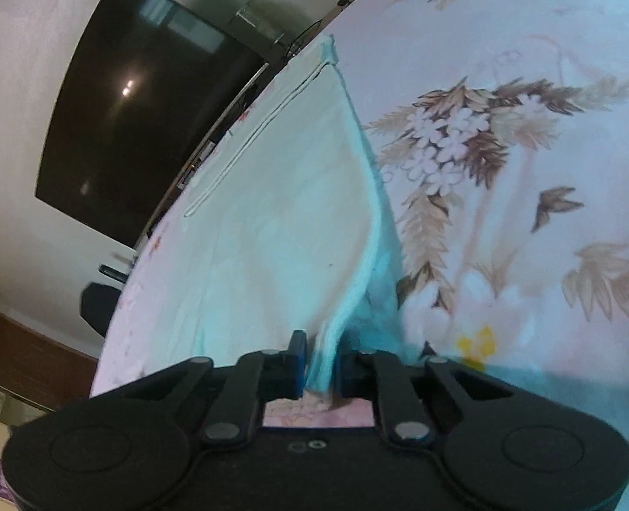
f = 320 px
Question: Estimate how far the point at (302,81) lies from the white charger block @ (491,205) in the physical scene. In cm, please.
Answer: I can't find the white charger block in this picture.

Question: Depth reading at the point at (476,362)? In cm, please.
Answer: 10.1 cm

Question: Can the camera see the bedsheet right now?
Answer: yes

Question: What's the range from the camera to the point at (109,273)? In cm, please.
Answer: 176.5 cm

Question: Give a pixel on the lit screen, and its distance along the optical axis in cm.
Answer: I can't spot any lit screen.

